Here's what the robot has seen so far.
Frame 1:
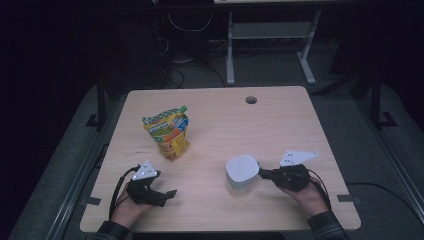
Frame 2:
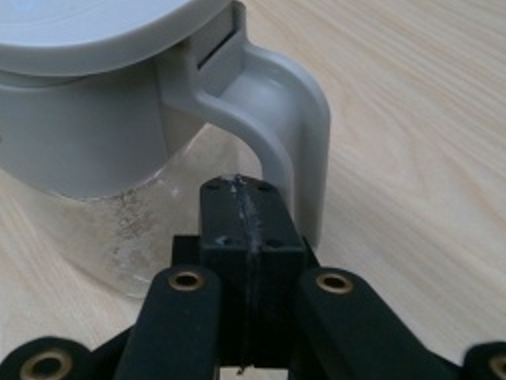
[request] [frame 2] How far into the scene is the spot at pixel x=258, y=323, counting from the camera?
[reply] Around 0.081 m
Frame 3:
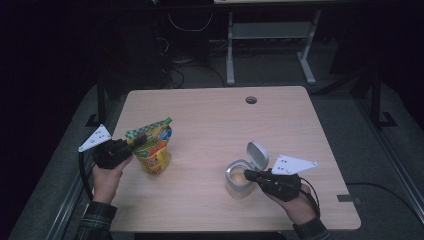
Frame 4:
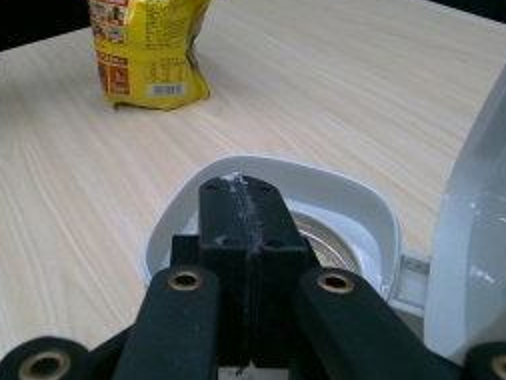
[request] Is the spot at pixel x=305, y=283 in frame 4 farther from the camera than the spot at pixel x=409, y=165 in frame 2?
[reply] No
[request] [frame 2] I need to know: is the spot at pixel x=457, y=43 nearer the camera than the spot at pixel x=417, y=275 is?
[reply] No
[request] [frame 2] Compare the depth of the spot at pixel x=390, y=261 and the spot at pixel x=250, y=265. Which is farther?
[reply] The spot at pixel x=390, y=261
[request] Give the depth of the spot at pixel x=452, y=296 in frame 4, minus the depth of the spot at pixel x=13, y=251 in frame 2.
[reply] -0.054 m
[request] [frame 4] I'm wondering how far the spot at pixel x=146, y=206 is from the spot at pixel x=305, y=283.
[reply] Around 0.232 m
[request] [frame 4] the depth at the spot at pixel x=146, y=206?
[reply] Around 0.291 m
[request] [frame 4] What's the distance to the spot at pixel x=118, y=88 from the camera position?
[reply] Around 0.357 m
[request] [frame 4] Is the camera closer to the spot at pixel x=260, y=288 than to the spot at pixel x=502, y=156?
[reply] Yes
